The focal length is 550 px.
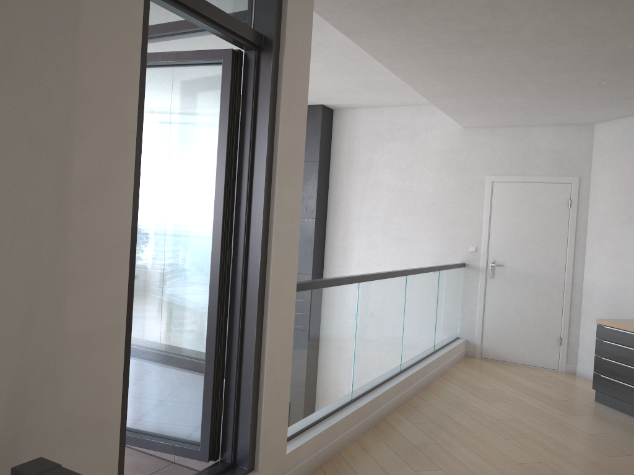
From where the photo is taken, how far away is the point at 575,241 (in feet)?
19.5

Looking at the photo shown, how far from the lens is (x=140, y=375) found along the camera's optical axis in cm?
284

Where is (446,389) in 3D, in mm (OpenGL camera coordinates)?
(1187, -1397, -5024)

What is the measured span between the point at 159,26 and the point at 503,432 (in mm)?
3581

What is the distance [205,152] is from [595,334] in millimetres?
4775

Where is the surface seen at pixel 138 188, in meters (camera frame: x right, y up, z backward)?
(-0.63, 0.17, -1.94)

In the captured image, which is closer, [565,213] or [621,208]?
[621,208]

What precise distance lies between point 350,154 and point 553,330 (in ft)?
10.7

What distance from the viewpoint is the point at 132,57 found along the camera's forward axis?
184cm

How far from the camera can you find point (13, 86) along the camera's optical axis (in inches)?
37.2

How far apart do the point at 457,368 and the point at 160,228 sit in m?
4.07

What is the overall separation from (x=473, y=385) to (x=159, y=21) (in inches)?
163

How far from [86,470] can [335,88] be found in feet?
16.9

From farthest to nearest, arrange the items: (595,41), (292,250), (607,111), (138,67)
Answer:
(607,111)
(595,41)
(292,250)
(138,67)

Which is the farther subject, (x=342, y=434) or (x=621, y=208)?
(x=621, y=208)

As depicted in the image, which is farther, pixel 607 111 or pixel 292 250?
pixel 607 111

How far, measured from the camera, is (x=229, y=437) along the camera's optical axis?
2702 mm

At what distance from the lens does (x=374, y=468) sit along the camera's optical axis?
129 inches

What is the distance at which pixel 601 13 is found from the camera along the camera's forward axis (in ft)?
10.0

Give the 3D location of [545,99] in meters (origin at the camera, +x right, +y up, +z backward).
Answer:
(2.07, 1.25, -4.97)

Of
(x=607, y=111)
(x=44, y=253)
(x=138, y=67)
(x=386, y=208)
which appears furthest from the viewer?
(x=386, y=208)

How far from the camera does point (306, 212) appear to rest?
7167mm

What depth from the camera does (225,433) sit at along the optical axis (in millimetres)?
2719
